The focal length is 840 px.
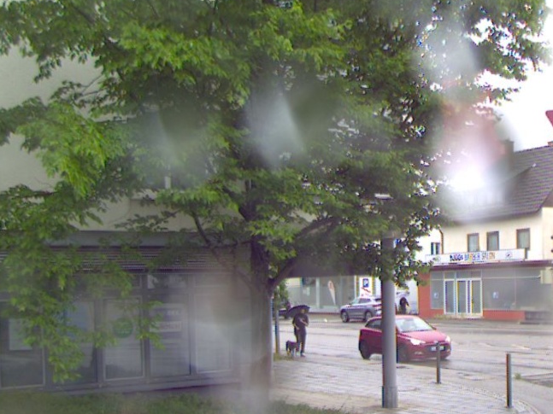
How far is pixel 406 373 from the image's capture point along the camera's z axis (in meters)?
20.1

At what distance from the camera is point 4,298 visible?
7.43 meters

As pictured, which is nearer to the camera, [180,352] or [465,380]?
[180,352]

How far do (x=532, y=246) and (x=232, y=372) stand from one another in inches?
1584

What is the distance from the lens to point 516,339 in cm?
3186

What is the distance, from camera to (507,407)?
44.0 ft

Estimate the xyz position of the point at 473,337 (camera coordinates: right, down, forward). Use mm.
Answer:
(8076, 5062, 33438)

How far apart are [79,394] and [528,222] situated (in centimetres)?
4341

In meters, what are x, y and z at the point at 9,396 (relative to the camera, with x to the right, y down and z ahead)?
(-3.18, 2.19, 10.18)

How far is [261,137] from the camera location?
326 inches

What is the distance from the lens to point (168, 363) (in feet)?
43.4

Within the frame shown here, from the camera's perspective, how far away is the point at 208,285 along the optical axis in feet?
43.8

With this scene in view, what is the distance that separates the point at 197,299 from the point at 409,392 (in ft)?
16.4

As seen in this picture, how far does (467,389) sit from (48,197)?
10.7 meters

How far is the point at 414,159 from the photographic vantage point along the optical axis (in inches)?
380

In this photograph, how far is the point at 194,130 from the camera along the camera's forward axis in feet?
25.1

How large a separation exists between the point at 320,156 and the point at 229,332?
13.9ft

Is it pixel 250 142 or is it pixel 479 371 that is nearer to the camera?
pixel 250 142

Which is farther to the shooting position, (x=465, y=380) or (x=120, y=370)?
(x=465, y=380)

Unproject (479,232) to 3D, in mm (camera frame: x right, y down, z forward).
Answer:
(13276, 1535, 54235)

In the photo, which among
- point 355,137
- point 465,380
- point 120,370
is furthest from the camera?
point 465,380

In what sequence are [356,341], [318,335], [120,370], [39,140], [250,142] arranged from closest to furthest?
1. [39,140]
2. [250,142]
3. [120,370]
4. [356,341]
5. [318,335]

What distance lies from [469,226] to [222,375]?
44.2 m
